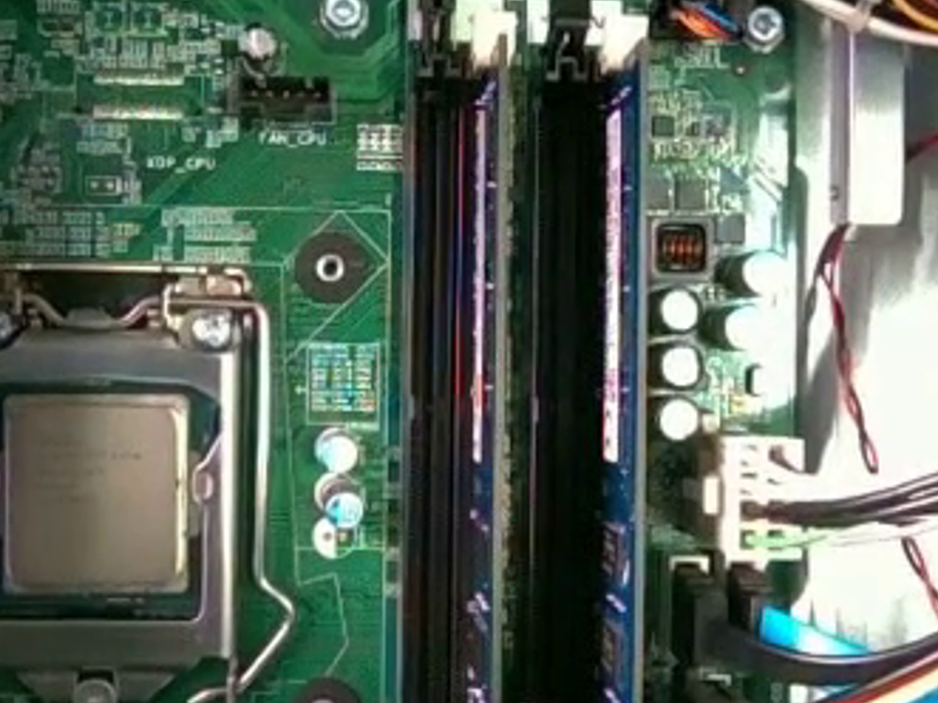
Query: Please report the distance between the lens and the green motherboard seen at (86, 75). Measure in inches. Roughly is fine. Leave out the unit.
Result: 7
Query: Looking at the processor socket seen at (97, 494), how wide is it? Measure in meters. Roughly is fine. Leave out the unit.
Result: 0.03
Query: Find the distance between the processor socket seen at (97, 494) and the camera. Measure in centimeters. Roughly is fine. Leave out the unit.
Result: 18
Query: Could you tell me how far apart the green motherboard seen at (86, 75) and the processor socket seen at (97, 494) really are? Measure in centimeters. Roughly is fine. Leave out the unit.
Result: 7
